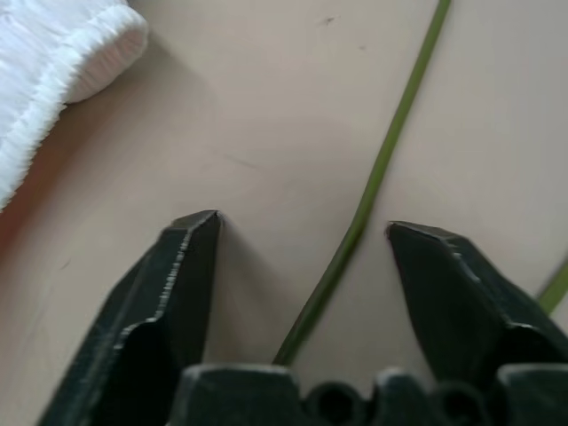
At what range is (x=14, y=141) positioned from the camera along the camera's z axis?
87 mm

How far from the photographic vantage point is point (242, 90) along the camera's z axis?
11.9 cm

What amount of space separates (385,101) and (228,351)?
0.09 meters

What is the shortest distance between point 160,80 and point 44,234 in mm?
62

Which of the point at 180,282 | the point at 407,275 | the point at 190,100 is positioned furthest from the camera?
the point at 190,100

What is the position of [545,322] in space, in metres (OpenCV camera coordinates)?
(0.046, 0.020, 0.060)

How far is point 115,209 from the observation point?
105 millimetres

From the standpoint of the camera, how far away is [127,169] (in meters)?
0.11

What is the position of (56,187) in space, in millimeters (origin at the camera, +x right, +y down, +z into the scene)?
(-68, -7, 106)

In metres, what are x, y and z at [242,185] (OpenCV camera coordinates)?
(-0.011, -0.007, 0.108)

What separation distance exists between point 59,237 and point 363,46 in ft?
0.38

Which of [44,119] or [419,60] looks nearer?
[44,119]

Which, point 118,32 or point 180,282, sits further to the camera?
point 118,32

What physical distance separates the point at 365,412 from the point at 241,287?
4.6cm

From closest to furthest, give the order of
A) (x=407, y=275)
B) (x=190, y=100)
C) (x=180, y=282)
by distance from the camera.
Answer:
(x=180, y=282)
(x=407, y=275)
(x=190, y=100)

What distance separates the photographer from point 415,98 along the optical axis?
0.12 metres

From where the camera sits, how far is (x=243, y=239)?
102 mm

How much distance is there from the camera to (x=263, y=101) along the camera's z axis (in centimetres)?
11.7

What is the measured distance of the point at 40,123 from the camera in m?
0.09

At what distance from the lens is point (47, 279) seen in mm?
98

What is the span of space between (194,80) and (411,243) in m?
0.09

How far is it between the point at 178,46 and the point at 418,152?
9.0 centimetres
